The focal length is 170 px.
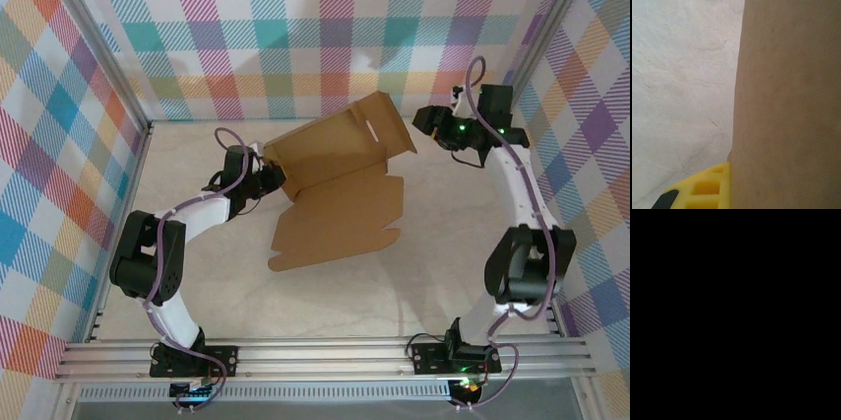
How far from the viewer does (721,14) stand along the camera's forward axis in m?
0.283

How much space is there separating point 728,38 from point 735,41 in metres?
0.014

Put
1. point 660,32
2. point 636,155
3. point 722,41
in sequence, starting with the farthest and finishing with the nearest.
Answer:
point 722,41 → point 660,32 → point 636,155

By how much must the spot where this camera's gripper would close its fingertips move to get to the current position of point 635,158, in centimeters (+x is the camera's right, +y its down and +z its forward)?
(-9.4, 1.5, 6.4)

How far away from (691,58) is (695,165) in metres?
0.135

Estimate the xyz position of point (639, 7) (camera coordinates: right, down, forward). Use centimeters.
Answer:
(-11.1, -11.1, 19.3)

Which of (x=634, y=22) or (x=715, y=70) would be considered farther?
(x=715, y=70)

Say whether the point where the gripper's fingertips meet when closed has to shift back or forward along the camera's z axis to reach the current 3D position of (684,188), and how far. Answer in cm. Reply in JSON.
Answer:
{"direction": "back", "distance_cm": 3.0}

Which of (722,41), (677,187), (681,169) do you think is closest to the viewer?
(677,187)

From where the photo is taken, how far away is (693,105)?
0.690 ft

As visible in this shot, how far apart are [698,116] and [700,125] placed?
0.011m

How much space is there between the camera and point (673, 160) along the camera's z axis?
0.587 feet

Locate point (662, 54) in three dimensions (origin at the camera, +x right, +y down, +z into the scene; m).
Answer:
(-0.087, -0.059, 0.199)

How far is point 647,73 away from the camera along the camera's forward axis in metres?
0.182

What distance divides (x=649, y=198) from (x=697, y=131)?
8.2 centimetres

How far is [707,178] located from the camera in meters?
0.070

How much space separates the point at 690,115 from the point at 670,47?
0.088m

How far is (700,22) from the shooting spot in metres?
0.250

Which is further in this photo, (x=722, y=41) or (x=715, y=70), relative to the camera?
(x=722, y=41)

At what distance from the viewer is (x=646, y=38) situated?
0.190 m

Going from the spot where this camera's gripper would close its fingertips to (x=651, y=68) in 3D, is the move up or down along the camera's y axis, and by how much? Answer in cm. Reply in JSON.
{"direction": "up", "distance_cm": 7.5}

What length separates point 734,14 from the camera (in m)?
0.307

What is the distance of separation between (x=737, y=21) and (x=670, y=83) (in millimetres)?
185

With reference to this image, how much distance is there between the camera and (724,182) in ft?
0.222

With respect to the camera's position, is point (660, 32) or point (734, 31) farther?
point (734, 31)

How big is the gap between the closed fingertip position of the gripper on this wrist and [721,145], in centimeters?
13.4

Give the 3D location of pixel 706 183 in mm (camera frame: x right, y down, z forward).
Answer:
(-12, 33, 70)
